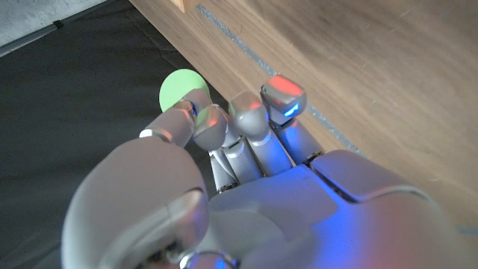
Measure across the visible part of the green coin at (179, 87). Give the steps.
Real span ≈ 3.6 cm
Edge pixels: (159, 94), (203, 79)
Span in the image = √((203 - 159)² + (94 - 79)²) = 46 px
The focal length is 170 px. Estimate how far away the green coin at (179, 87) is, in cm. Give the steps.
Distance = focal length · real span / span in the image = 170 · 3.6 / 46 = 13.3 cm
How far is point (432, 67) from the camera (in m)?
0.170
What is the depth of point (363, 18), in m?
0.186
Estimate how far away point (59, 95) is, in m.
0.562
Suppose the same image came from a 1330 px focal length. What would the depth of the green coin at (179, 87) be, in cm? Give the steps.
Distance = focal length · real span / span in the image = 1330 · 3.6 / 46 = 104.1 cm
